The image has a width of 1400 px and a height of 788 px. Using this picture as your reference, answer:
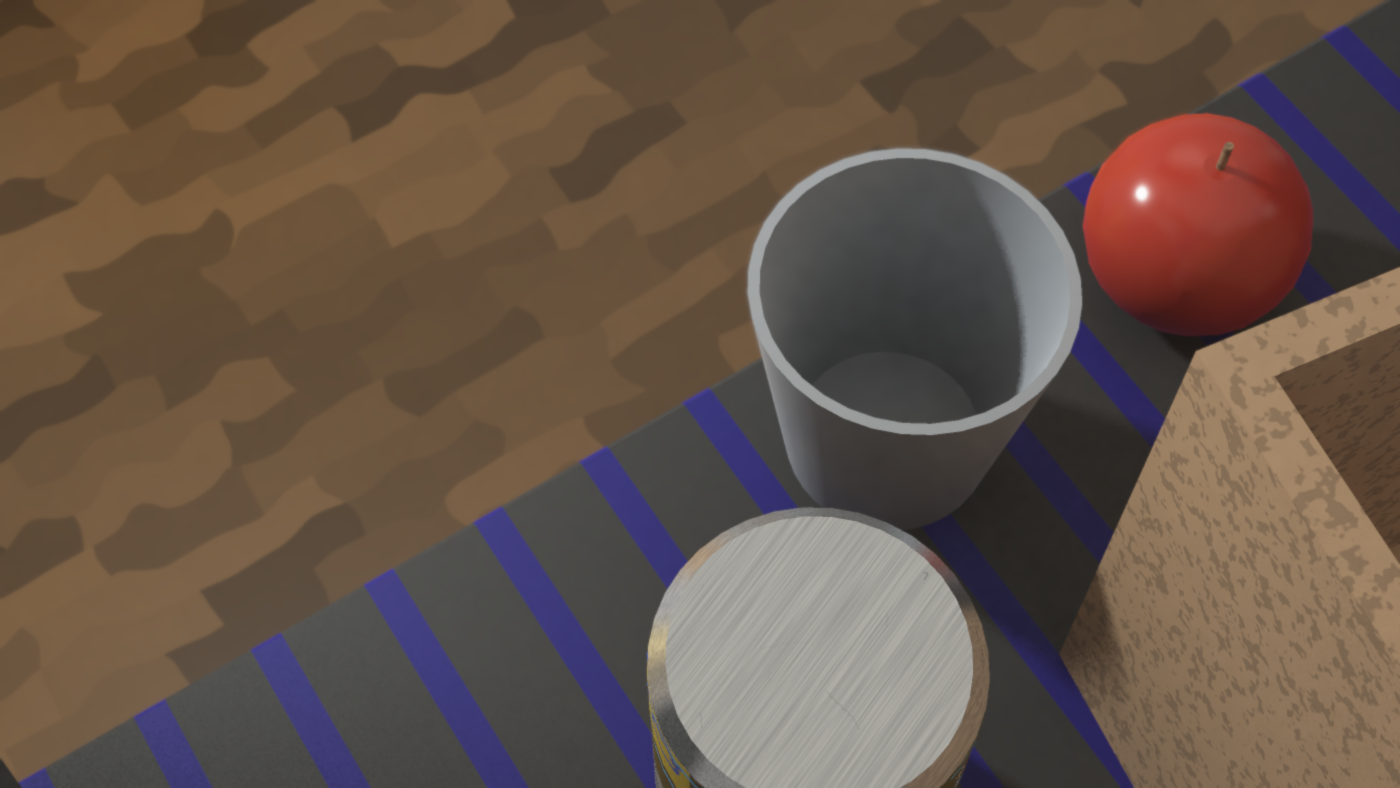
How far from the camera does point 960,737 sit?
41.1 cm

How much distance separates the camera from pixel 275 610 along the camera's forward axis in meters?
1.483

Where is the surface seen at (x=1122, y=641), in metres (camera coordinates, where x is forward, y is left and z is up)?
(0.484, -0.105, -0.061)

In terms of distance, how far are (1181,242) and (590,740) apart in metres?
0.211

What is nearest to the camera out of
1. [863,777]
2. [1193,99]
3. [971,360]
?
[863,777]

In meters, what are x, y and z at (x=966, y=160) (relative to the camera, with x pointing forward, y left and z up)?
(0.509, -0.069, 0.061)

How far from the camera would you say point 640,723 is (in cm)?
52.6

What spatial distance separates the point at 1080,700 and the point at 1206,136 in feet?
0.526

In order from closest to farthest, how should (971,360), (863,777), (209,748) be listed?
1. (863,777)
2. (209,748)
3. (971,360)

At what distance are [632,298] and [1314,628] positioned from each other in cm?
124.9

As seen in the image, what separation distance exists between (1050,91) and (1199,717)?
131.3 centimetres

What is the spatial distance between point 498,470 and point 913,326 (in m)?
1.002

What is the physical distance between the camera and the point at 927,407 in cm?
56.6

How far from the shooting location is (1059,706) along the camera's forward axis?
1.732 ft

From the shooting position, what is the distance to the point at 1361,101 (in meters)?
0.622

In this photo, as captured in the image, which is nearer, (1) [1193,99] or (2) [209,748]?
(2) [209,748]

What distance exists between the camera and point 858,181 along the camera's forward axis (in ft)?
1.684

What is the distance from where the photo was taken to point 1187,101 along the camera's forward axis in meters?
1.703

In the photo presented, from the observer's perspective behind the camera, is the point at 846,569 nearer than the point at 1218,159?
Yes

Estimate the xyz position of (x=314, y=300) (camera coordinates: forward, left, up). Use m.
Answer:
(1.612, 0.318, 0.077)

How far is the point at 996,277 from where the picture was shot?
0.529 m

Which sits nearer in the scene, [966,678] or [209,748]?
[966,678]

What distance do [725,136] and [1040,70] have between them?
0.940 ft
